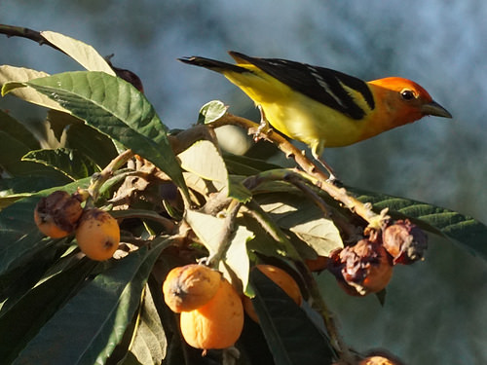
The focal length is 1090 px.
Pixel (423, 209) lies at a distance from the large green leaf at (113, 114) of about 206 mm.
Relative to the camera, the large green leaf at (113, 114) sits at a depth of 671 mm.
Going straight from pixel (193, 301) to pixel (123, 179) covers 150 mm.
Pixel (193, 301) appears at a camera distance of 595 mm.
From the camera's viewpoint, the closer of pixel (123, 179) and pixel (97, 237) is pixel (97, 237).
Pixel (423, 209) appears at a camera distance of 698 mm.
